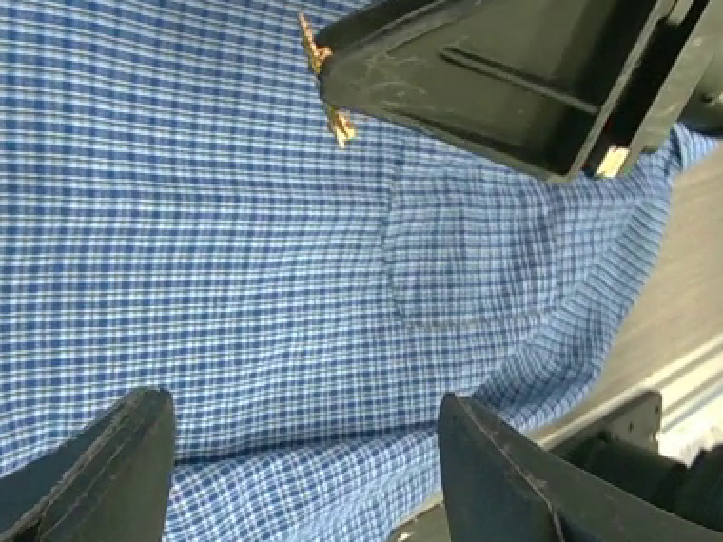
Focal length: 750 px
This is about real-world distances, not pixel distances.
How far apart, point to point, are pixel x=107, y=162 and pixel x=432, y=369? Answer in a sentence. From pixel x=107, y=162 to pixel x=432, y=369 it is 20.1cm.
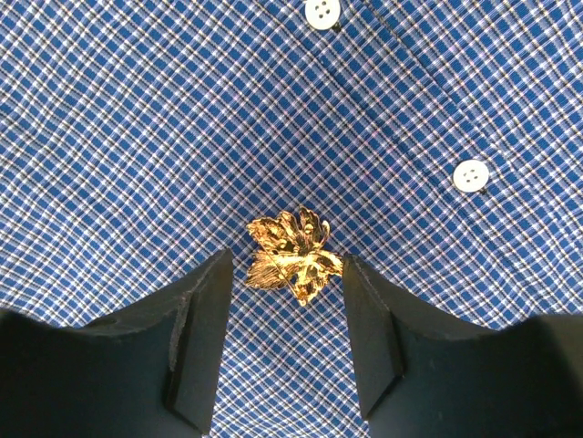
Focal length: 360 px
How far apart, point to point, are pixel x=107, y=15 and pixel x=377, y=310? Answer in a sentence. From pixel x=107, y=15 to pixel x=377, y=310 it is 14.4cm.
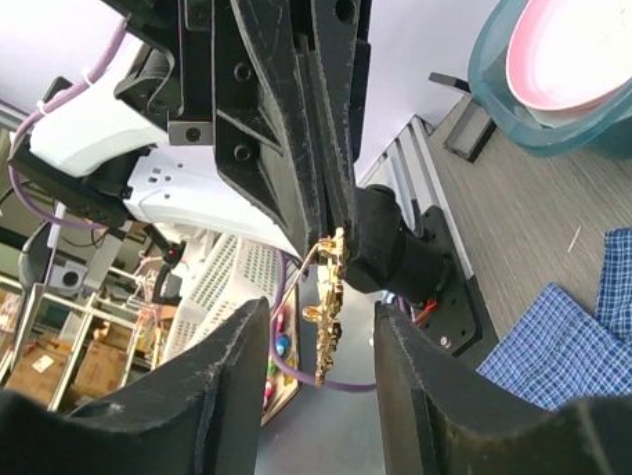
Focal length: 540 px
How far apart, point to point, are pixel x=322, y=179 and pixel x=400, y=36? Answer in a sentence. From pixel x=322, y=179 to pixel x=400, y=36 it is 61.8cm.
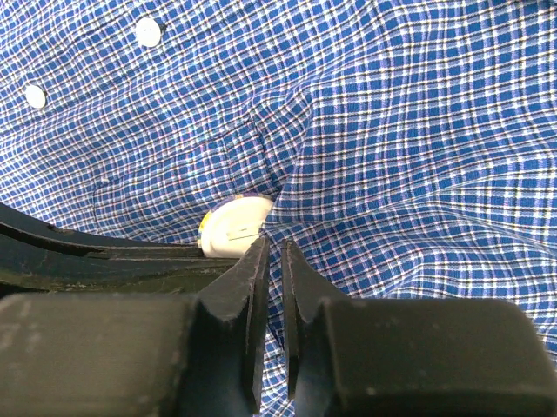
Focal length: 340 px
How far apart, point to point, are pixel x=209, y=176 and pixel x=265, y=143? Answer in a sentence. From pixel x=209, y=176 to pixel x=265, y=143 it is 3.3cm.
